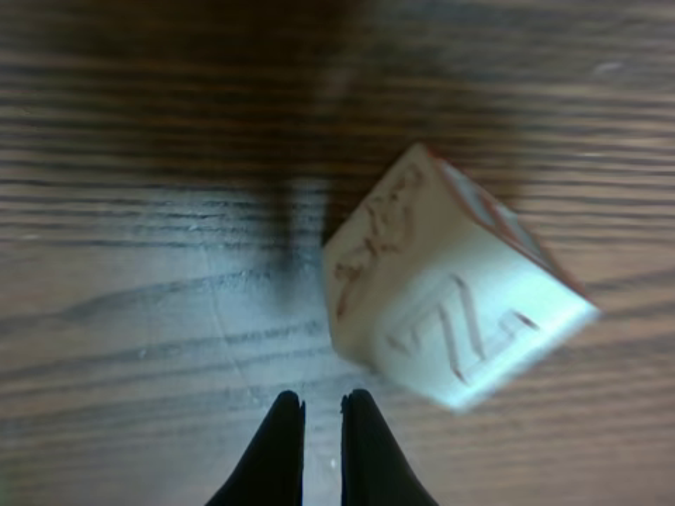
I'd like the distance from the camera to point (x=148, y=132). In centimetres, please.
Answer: 8.1 cm
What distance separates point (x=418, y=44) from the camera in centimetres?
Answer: 7.7 cm
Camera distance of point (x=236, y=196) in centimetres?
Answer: 9.0 cm
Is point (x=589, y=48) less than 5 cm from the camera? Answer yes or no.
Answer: No
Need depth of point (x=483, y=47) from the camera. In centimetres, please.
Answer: 7.8 cm
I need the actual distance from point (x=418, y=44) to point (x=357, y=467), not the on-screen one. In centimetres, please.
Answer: 6.8 cm
